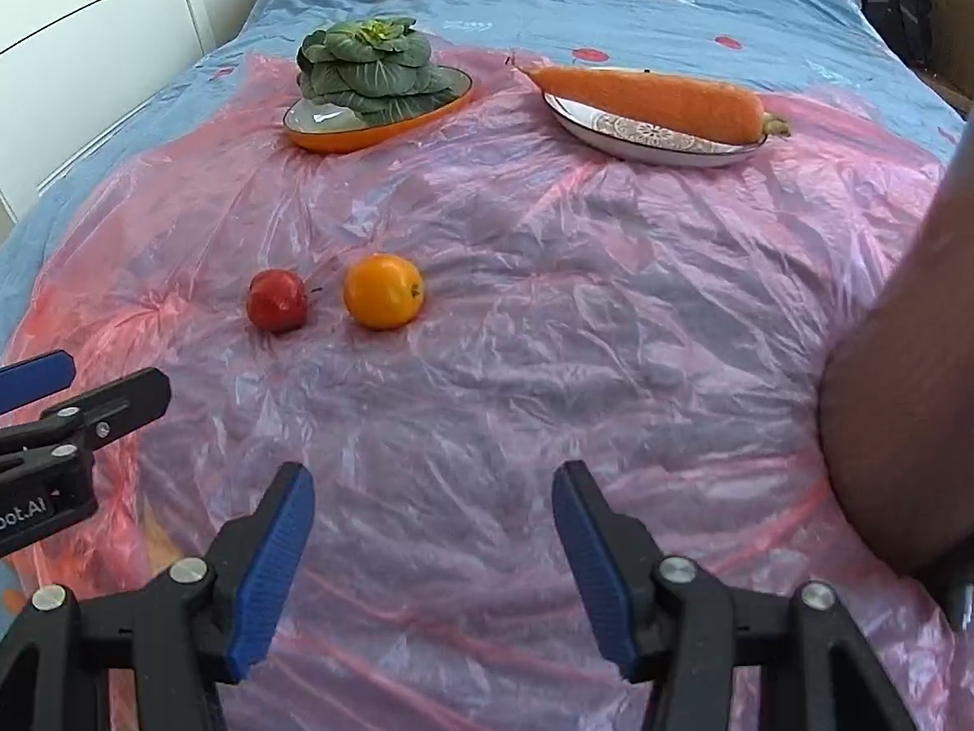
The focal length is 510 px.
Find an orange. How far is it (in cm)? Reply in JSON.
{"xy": [385, 287], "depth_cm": 23.9}
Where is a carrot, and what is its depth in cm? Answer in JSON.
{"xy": [718, 112], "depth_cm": 30.4}
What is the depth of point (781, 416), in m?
0.18
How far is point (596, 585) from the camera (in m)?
0.08
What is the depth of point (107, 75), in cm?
86.0
